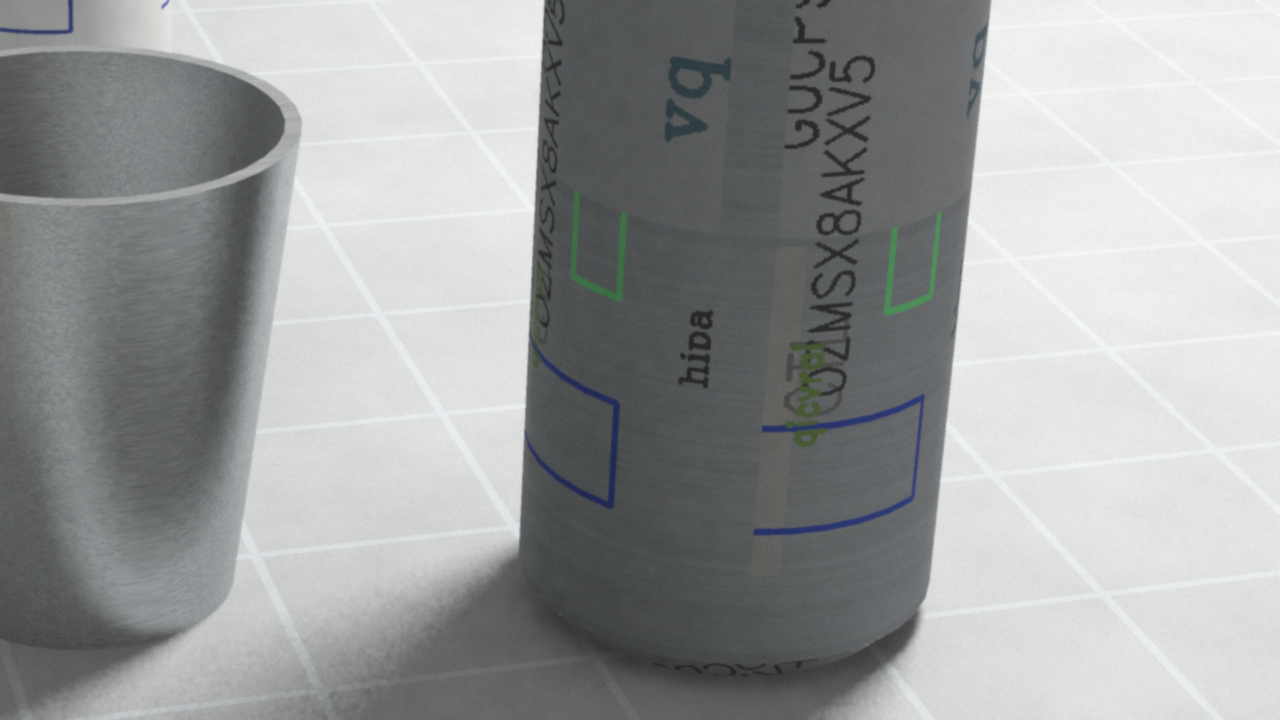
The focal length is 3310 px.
which one is more distant the surface at <665, 386> or the surface at <1077, 12>
Tell me briefly. Probably the surface at <1077, 12>.
How far off is the surface at <803, 366> from the surface at <1164, 425>? (Unit: cm) Tell me briefly. Just about 16.2 cm.
Would you say the surface at <1164, 425> is behind the surface at <803, 366>, depth-wise, from the camera's view? Yes.
From this vantage point, how far off is the surface at <526, 465>? (Unit: cm) Tell me briefly. Looks like 61.3 cm.
